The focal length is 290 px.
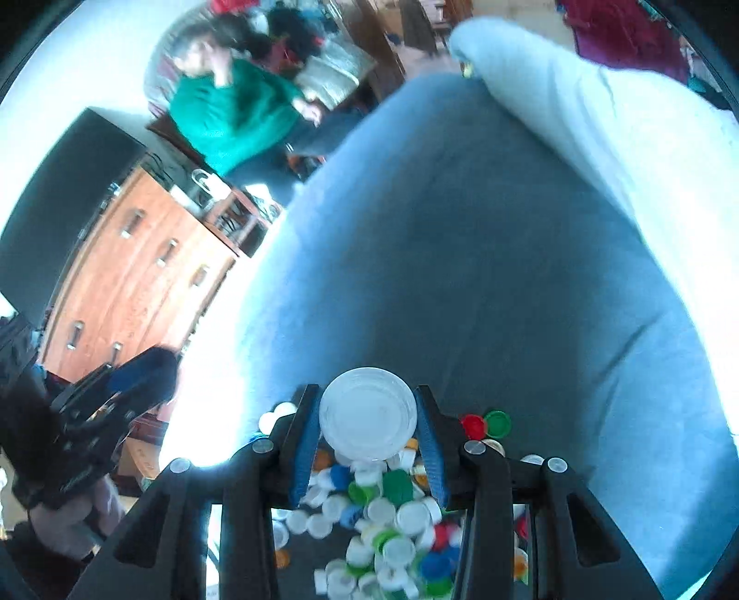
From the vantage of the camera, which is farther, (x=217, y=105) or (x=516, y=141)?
(x=217, y=105)

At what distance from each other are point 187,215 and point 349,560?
44.45 inches

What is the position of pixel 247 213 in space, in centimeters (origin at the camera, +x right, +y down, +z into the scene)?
(-50.6, -45.7, 111.4)

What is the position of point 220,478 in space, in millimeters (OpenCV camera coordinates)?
(-42, 47, 65)

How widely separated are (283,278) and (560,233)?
0.473m

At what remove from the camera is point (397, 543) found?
21.6cm

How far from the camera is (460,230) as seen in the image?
40.5 cm

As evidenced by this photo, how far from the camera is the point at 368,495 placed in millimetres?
262

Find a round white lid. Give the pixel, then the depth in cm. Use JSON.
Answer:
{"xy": [368, 417], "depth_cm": 10.2}

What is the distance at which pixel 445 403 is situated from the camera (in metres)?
0.309

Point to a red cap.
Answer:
(471, 425)

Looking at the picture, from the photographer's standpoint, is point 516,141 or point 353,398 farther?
point 516,141

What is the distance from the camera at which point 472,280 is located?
363mm

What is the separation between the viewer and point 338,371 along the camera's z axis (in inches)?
14.84

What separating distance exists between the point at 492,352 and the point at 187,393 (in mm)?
546

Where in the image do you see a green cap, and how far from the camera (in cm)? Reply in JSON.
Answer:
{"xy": [499, 423], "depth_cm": 27.5}

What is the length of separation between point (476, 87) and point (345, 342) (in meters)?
0.838

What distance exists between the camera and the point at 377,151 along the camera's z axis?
0.580 metres

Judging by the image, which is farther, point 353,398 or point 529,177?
point 529,177

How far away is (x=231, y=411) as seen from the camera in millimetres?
415
